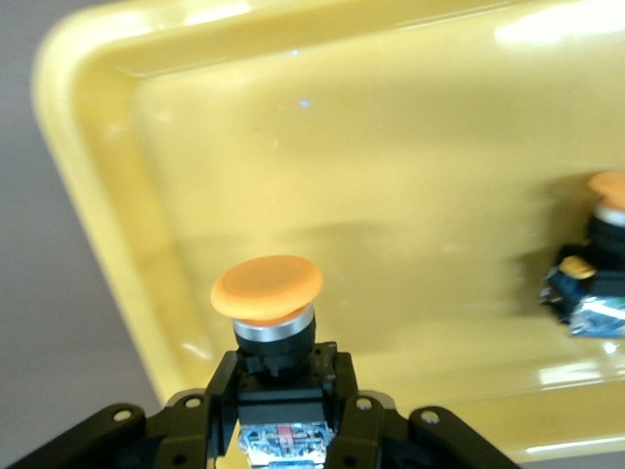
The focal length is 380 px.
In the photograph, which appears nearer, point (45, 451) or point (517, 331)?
point (45, 451)

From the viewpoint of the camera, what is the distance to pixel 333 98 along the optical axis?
6.94 inches

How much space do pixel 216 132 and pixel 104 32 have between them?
0.058m

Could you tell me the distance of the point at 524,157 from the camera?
0.187m

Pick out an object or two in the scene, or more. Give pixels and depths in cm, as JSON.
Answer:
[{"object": "yellow tray", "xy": [391, 147], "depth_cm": 18.5}, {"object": "yellow button", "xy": [269, 293], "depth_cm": 13.3}]

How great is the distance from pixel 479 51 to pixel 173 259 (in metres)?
0.181

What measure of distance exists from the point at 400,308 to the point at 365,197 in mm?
70

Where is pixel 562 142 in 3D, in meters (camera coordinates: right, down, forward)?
(0.122, -0.046, 0.184)

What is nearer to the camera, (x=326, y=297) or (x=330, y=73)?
(x=330, y=73)

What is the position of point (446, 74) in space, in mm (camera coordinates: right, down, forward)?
(60, -74, 172)

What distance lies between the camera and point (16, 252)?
0.206m

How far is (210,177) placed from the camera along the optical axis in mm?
190

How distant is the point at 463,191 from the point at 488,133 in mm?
30

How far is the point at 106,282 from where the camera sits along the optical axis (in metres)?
0.213

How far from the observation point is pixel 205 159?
0.612ft

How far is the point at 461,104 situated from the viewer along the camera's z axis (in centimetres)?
17.7

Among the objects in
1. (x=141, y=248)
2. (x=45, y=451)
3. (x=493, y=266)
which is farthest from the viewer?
(x=493, y=266)

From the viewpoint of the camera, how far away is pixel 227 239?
202 mm
